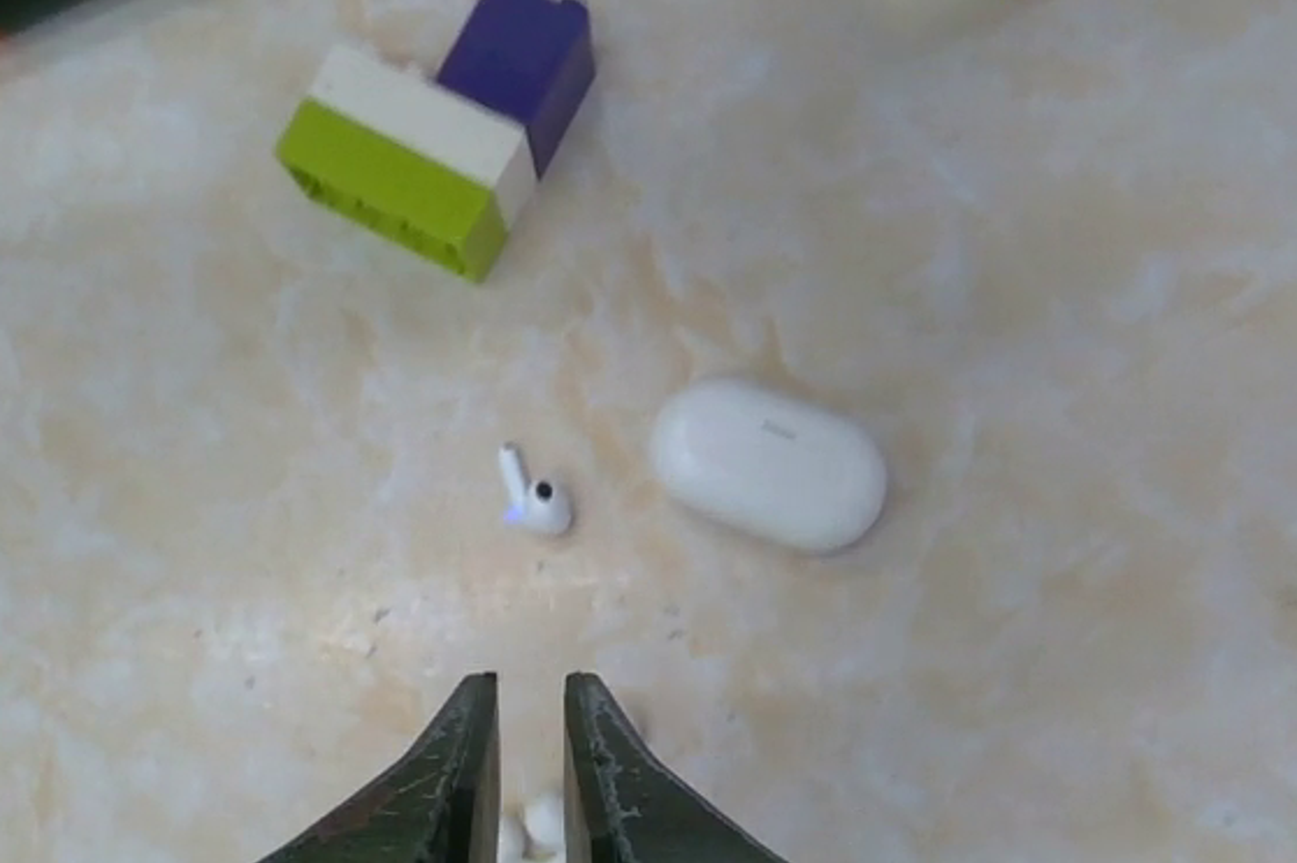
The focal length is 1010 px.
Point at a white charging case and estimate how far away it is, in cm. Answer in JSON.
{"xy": [759, 458], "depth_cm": 27.5}
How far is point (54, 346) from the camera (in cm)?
32.3
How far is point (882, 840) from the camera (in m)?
0.285
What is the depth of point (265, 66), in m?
0.325
